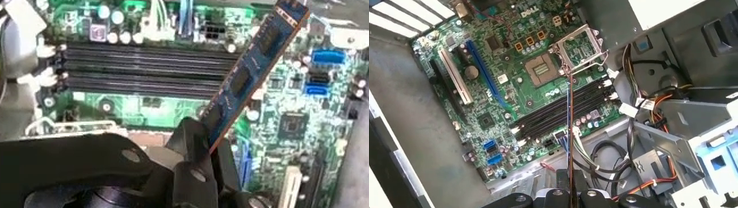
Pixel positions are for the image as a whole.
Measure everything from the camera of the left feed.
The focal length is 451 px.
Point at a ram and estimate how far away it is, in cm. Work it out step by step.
Location: (256, 63)
Edge pixels: (208, 131), (298, 1)
Span in pixels = sqrt((298 - 208)**2 + (131 - 1)**2) = 158 px
True span ~ 4.9 cm
Distance = focal length * true span / span in pixels = 451 * 4.9 / 158 = 14.0 cm
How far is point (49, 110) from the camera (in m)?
0.35
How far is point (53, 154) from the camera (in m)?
0.10
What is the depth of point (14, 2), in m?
0.28
